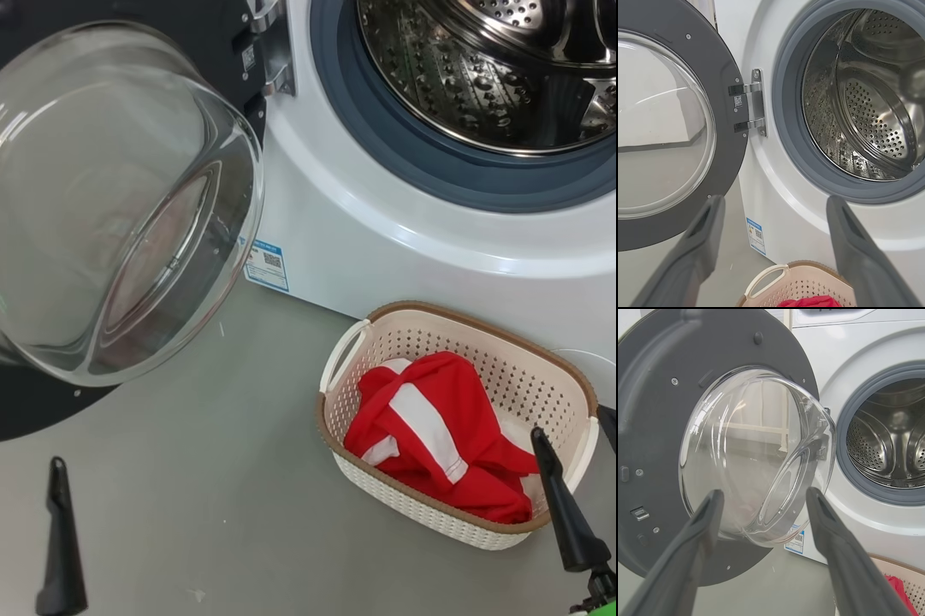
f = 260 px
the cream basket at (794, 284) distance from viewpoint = 55.0 cm
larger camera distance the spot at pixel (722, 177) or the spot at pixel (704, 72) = the spot at pixel (722, 177)
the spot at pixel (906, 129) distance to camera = 72.7 cm
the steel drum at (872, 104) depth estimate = 74.2 cm
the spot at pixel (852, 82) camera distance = 72.7 cm
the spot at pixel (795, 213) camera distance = 57.1 cm
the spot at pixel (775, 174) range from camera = 59.8 cm
